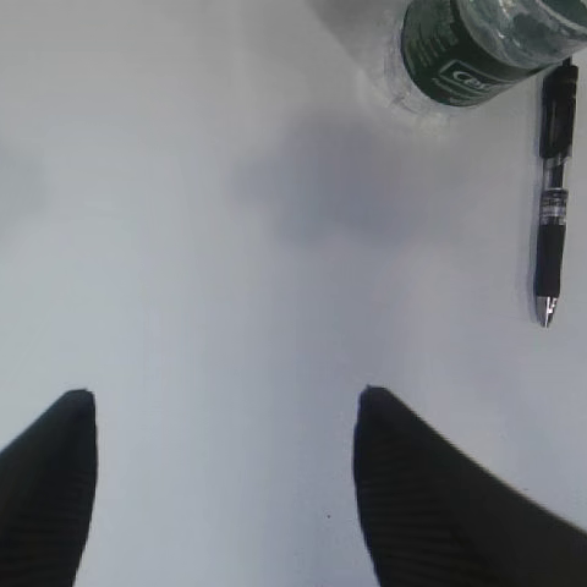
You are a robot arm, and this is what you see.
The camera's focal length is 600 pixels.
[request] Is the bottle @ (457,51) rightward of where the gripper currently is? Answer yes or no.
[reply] yes
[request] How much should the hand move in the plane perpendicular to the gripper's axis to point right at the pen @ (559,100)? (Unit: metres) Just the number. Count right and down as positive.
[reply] (0.177, -0.043)
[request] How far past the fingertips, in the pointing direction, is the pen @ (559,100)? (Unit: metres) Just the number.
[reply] 0.232
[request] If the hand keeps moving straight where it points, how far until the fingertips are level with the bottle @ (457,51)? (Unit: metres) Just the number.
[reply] 0.169
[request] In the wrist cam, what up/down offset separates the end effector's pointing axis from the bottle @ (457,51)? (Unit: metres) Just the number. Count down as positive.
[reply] -0.069
